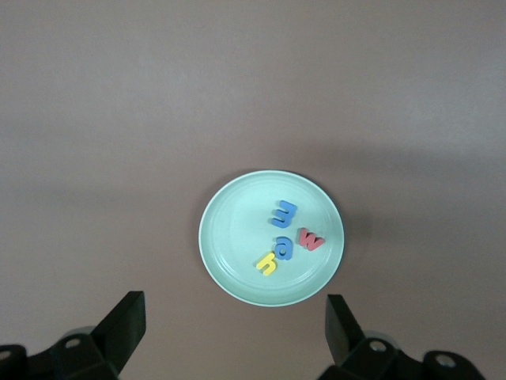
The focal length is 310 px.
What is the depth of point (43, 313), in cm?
49.3
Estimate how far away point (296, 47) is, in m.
0.390
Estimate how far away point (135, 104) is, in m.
0.414
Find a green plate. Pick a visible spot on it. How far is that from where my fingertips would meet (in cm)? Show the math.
Where the fingertips would meet: pixel (236, 309), depth ≈ 16.4 cm
Green plate: pixel (238, 233), depth ≈ 44.5 cm
Ahead = object depth - fingertip depth = 44.5 - 16.4 = 28.1 cm
Right of the fingertips ≈ -1.4 cm
Down from the fingertips ≈ -0.4 cm
Distance = √(ahead² + right² + down²) = √(28.1² + (-1.4)² + (-0.4)²) = 28.1 cm
